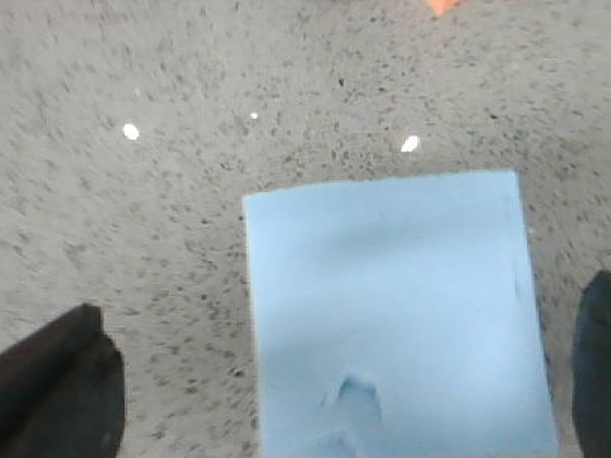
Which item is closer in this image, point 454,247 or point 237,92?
point 454,247

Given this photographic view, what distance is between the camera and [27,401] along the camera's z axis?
0.085 metres

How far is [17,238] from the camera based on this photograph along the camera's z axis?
28.1 centimetres

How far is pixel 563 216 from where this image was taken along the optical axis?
0.885ft

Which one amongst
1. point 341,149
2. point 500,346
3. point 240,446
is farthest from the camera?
point 341,149

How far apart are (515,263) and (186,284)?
0.445ft

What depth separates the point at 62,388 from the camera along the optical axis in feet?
0.295

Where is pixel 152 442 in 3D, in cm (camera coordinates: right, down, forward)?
(-5.2, 7.3, 26.2)

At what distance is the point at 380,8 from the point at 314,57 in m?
0.034

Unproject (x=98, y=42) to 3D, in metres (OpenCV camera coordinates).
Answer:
(-0.081, -0.073, 0.297)

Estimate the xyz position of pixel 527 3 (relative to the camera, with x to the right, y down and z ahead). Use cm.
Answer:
(9.0, -9.1, 28.9)

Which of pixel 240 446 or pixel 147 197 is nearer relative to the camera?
pixel 240 446

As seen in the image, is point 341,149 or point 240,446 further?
point 341,149

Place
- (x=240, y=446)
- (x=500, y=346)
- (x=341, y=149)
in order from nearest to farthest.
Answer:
(x=500, y=346) → (x=240, y=446) → (x=341, y=149)

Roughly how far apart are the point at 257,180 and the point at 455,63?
9.1cm

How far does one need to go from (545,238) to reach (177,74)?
0.509 ft

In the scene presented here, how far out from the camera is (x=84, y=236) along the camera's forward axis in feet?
0.918

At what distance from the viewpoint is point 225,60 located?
0.958 ft

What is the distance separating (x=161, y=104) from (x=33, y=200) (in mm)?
59

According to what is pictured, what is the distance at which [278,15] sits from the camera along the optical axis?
295 mm

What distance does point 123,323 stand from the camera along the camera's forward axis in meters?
0.272

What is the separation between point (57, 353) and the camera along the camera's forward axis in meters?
0.091

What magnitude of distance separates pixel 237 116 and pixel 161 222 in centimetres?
5.0
